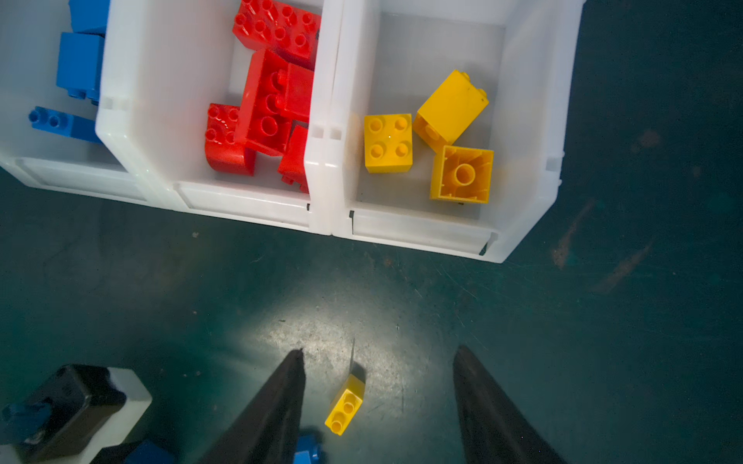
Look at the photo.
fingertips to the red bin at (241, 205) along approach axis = 10.4 centimetres
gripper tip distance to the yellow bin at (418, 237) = 9.6 centimetres
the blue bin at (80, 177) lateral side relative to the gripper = left
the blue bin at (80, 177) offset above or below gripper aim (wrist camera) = 2.7 centimetres up
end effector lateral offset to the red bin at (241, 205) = 8.9 centimetres left
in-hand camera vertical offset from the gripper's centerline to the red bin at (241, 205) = 1.3 centimetres up
